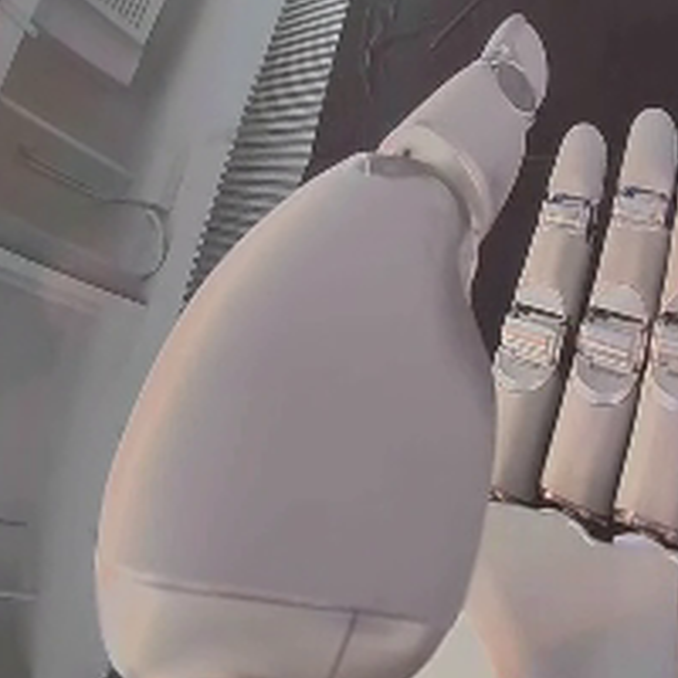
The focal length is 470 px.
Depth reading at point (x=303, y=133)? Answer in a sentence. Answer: Looking through the camera, point (x=303, y=133) is about 101 centimetres away.
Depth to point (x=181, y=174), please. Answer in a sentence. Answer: Point (x=181, y=174) is at a depth of 137 centimetres.
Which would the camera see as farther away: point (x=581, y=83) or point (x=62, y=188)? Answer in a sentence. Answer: Ranking point (x=581, y=83) and point (x=62, y=188) by depth, the farther comes out as point (x=62, y=188).
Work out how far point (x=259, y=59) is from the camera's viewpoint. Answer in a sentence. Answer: Along the camera's viewing axis, point (x=259, y=59) is 128 centimetres out.
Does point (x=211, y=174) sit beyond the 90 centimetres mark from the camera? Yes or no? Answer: yes
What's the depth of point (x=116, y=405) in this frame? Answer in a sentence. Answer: The z-distance from the camera to point (x=116, y=405) is 137 centimetres.
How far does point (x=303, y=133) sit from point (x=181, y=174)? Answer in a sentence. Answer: A string stretched from point (x=181, y=174) to point (x=303, y=133) would measure 54 centimetres.
